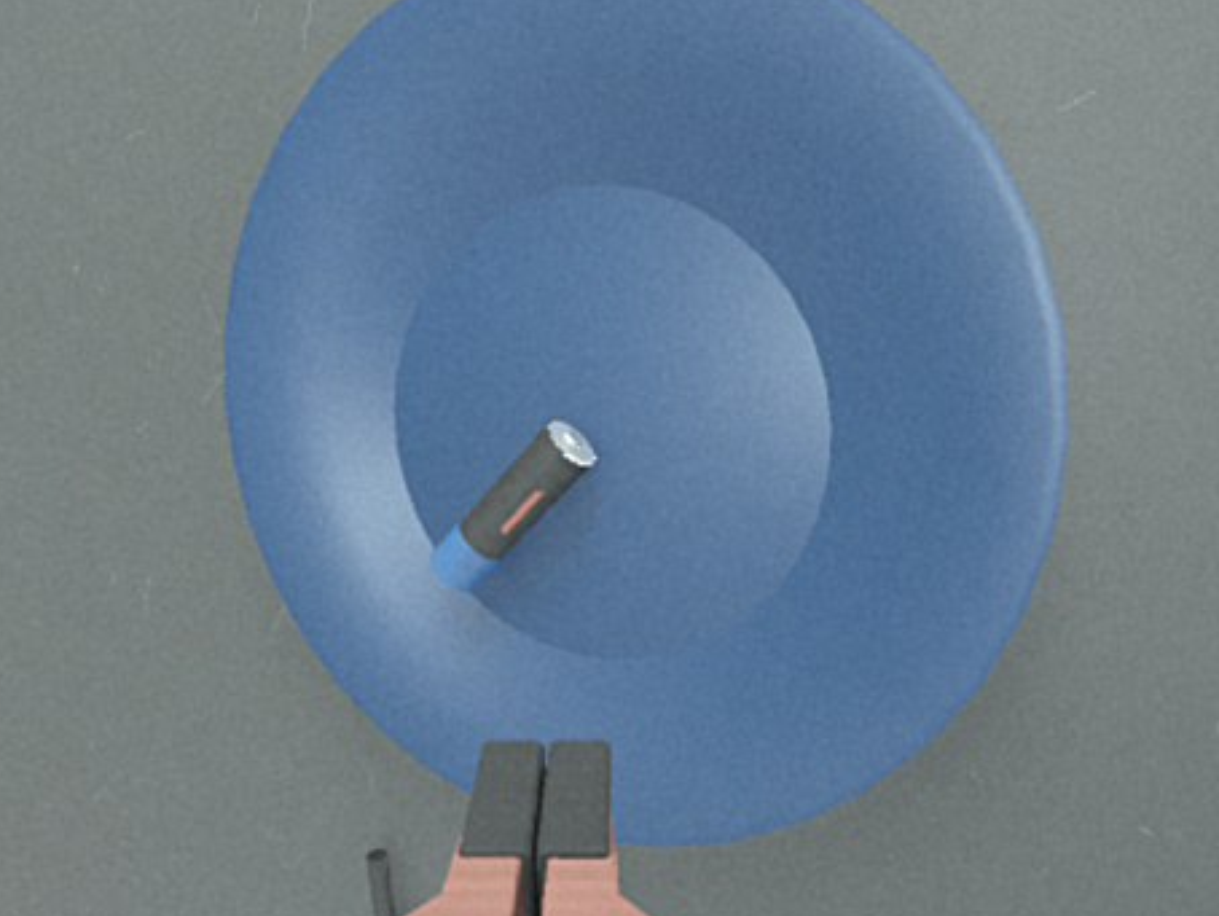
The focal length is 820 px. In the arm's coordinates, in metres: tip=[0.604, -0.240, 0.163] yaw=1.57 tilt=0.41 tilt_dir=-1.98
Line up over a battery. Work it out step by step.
Battery: at (511, 506)
Where the gripper would land: (713, 601)
Offset right in the image ≈ -0.046 m
Offset up in the image ≈ 0.023 m
Image right, in the arm's axes = (cos(yaw), sin(yaw)) = (cos(1.57), sin(1.57)) = (0.001, 1.000)
Image up, in the arm's axes = (-sin(yaw), cos(yaw)) = (-1.000, 0.001)
Move = offset right × image right + offset up × image up = -0.046 × (0.001, 1.000) + 0.023 × (-1.000, 0.001) = (-0.023, -0.046) m
New position = tip + move = (0.604, -0.240) + (-0.023, -0.046) = (0.581, -0.286) m
Distance to move = √((-0.023)² + (-0.046)²) = 0.051 m
Already lined up (within 0.02 m)? 0.051 ≥ 0.02, so no
